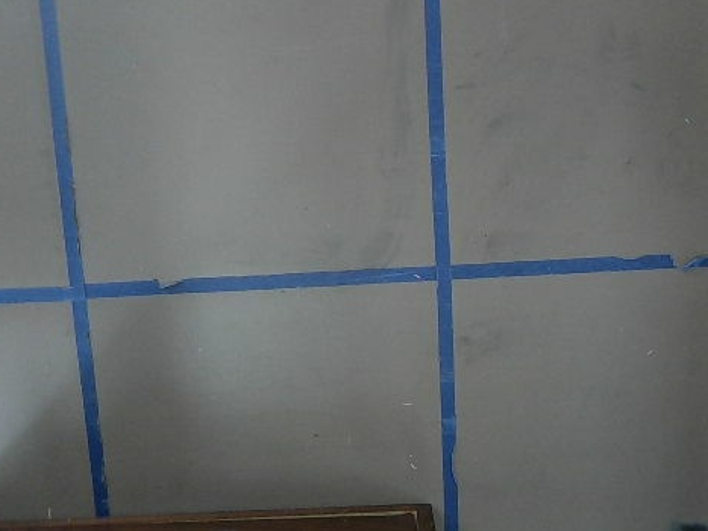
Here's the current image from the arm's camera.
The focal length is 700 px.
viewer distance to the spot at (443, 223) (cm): 46.4
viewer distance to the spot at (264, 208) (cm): 47.0
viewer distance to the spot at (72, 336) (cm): 48.9
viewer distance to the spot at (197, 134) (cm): 46.7
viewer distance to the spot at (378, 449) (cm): 48.6
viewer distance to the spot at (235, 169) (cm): 46.8
